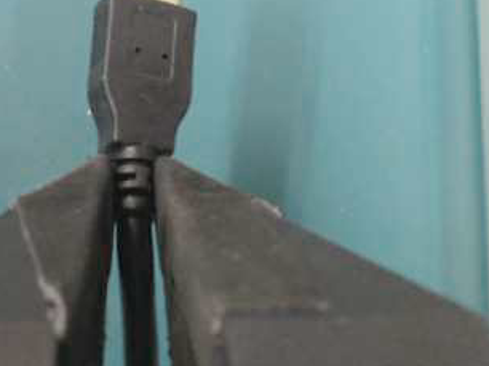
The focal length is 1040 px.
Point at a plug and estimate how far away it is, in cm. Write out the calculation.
Position in the image: (143, 45)
Edges: (94, 42), (193, 48)
Size in the image = sqrt((193 - 94)^2 + (48 - 42)^2) = 99 px
Real size ≈ 1.6 cm
Distance = focal length * real size / size in the image = 1040 * 1.6 / 99 = 16.8 cm
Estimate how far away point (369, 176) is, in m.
0.212
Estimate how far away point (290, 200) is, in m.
0.208
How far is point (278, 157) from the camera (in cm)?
21.1
